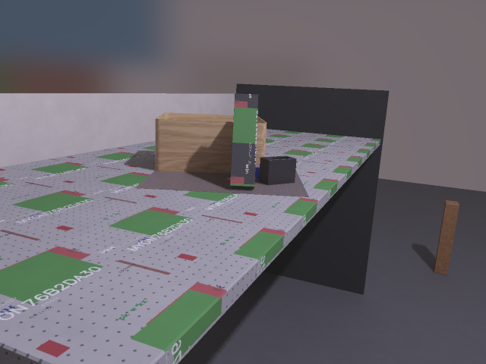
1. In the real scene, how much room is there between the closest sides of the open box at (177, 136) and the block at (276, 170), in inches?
3 in
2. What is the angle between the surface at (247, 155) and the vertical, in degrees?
25°
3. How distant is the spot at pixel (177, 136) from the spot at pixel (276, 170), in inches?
11 in
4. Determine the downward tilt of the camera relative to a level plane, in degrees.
13°
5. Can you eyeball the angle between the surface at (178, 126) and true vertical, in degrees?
0°
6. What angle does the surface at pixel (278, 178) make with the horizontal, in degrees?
90°
